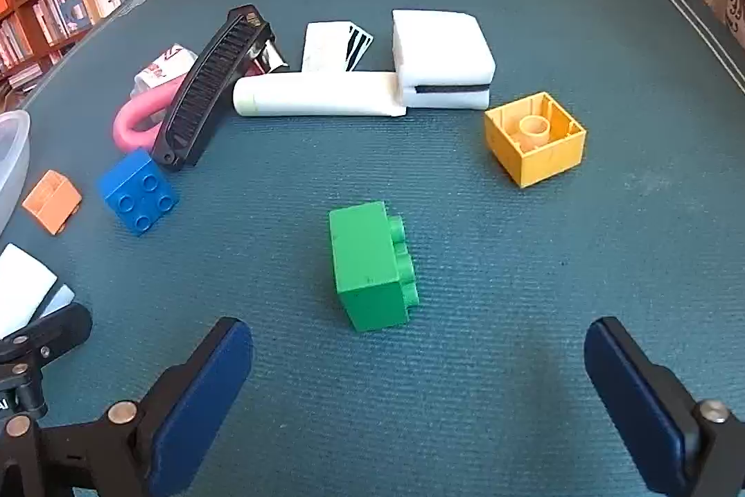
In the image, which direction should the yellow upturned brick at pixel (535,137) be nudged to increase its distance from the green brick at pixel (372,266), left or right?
Right
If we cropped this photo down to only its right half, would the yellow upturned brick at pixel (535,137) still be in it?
Yes
